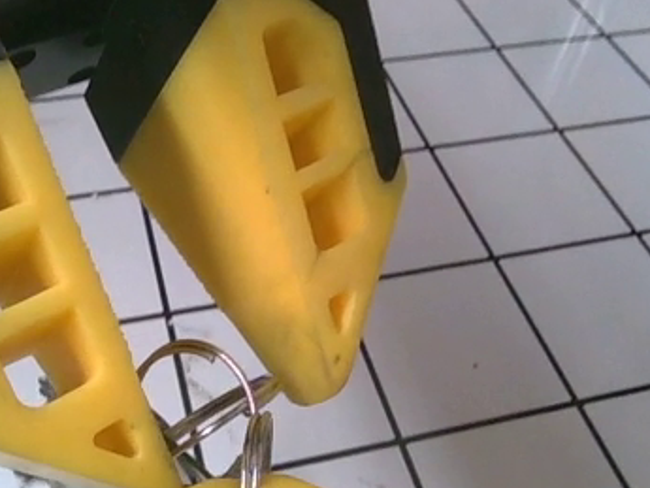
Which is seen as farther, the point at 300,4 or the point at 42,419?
the point at 300,4

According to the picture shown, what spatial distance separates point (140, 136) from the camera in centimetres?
13.2

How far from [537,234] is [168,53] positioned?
0.404 metres

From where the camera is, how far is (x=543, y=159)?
0.535 meters

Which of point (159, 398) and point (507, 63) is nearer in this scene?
point (159, 398)

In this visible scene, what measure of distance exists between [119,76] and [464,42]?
1.721 feet

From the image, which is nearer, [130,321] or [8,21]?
[8,21]

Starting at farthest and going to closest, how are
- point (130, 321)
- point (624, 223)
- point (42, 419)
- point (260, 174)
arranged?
point (624, 223)
point (130, 321)
point (260, 174)
point (42, 419)

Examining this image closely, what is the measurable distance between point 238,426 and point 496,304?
17.0 cm

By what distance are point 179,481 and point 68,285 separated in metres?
0.031

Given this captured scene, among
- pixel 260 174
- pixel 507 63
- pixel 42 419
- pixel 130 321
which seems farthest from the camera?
pixel 507 63

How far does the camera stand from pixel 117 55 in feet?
0.425

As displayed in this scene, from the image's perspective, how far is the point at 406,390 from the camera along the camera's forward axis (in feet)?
1.310

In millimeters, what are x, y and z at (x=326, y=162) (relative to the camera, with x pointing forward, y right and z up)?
(112, 0, 12)

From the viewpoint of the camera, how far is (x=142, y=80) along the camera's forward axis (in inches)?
4.92

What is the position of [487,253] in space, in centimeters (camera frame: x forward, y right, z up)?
(47.1, 9.8, -0.6)

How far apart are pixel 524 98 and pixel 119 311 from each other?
1.135 feet

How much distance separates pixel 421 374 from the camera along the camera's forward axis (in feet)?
1.337

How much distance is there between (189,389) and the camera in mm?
381

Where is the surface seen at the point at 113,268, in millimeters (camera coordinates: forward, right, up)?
(423, -123, -14)

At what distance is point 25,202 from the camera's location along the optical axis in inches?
3.33

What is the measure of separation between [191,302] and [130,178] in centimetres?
28.0

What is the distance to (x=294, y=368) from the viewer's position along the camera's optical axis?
118 mm
